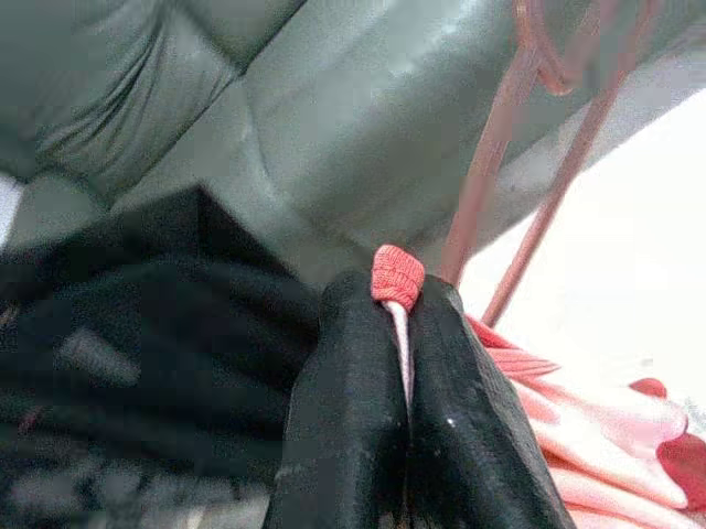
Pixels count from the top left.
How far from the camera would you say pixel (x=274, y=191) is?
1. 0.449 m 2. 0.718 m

2

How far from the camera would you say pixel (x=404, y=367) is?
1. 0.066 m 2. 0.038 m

1

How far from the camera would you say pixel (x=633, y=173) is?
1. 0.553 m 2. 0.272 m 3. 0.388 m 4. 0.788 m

4

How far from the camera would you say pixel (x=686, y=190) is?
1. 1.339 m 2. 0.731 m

2

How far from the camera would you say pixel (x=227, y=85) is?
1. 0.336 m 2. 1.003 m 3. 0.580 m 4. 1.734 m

2

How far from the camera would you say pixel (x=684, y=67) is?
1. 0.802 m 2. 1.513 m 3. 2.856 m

1

